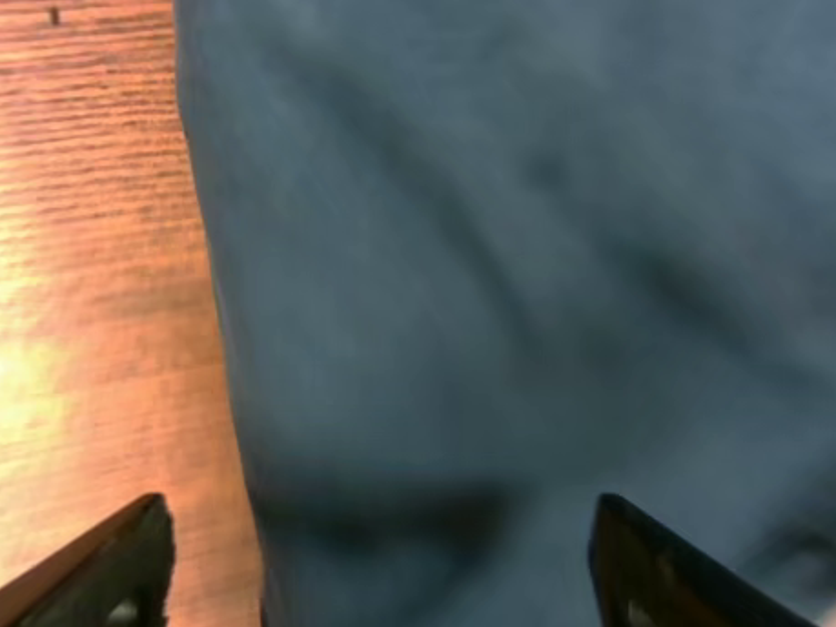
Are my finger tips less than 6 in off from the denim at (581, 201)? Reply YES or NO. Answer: YES
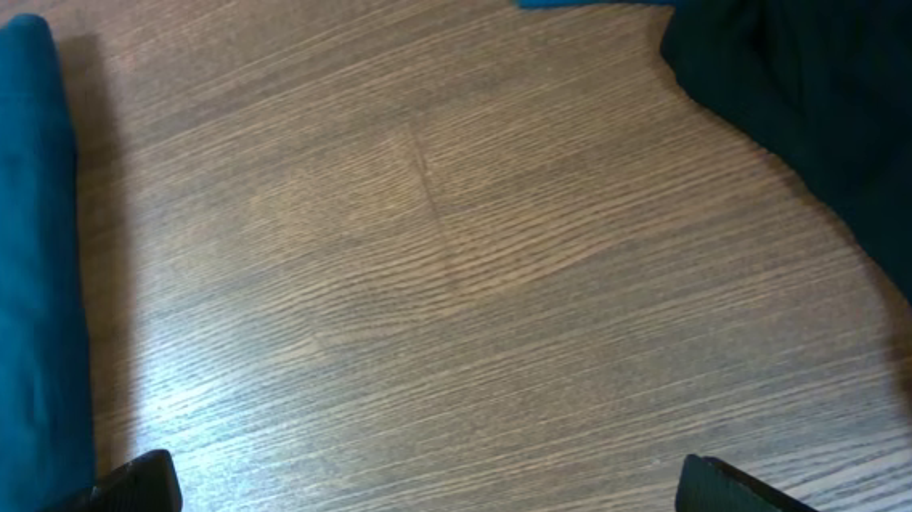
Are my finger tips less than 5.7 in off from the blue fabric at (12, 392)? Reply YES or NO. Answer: NO
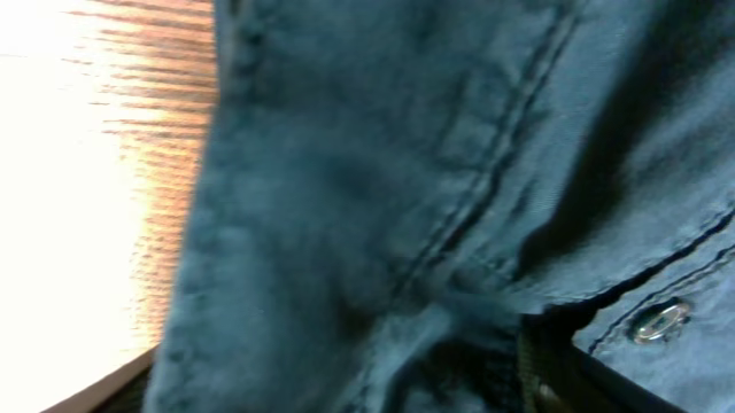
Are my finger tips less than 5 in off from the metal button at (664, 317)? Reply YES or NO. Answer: YES
